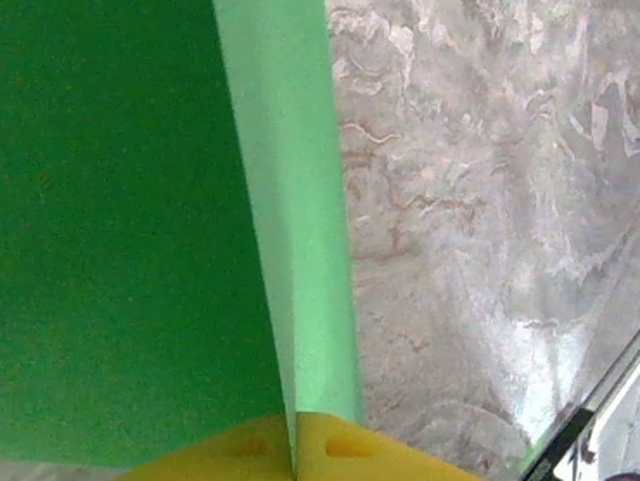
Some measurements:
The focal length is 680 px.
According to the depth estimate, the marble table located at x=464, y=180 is 23.2 cm from the camera.
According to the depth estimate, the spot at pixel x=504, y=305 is 29.9 cm from the camera.
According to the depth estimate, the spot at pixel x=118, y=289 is 8.1 cm from the camera.
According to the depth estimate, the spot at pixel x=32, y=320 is 8.7 cm from the camera.
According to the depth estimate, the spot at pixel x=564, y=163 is 31.1 cm from the camera.
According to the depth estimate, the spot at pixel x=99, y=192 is 7.4 cm from the camera.
